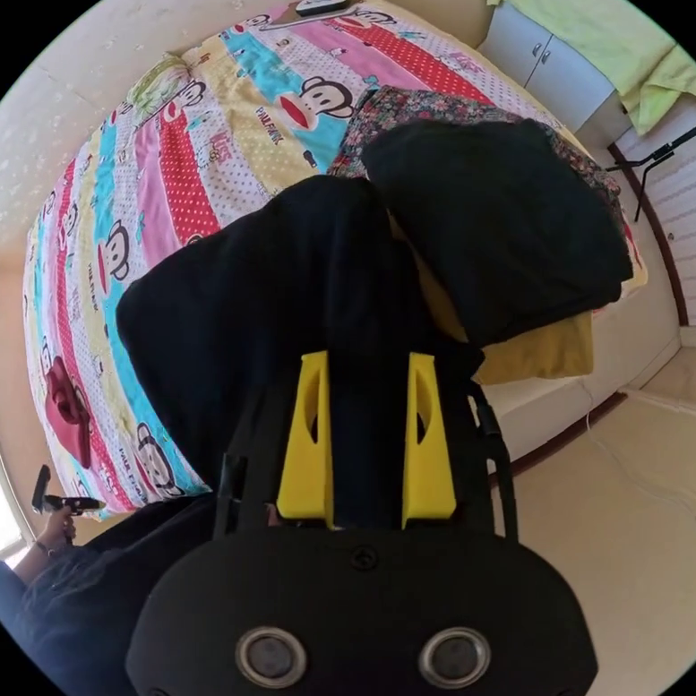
From the camera, the spot at (347, 162) is more distant than the spot at (287, 401) by 259 millimeters.
From the camera, the spot at (155, 236) is more distant than the spot at (431, 150) by 252 millimeters.
From the camera, the spot at (537, 192) is more distant than the spot at (494, 543) by 107 millimeters.
